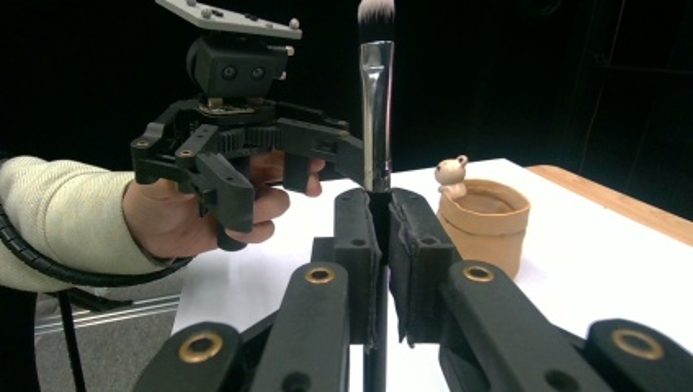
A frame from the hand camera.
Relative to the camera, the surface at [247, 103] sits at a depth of 24.0cm.
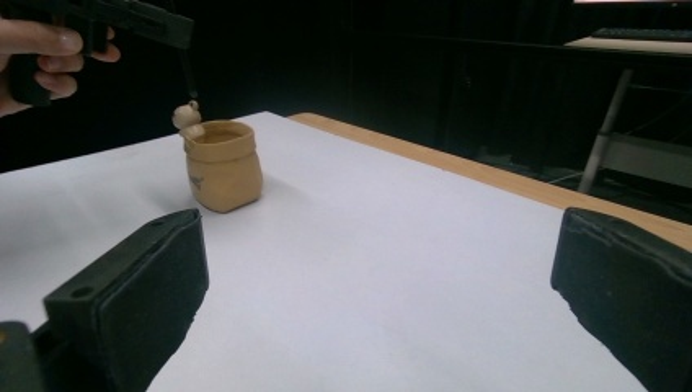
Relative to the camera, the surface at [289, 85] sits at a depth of 143.0cm.
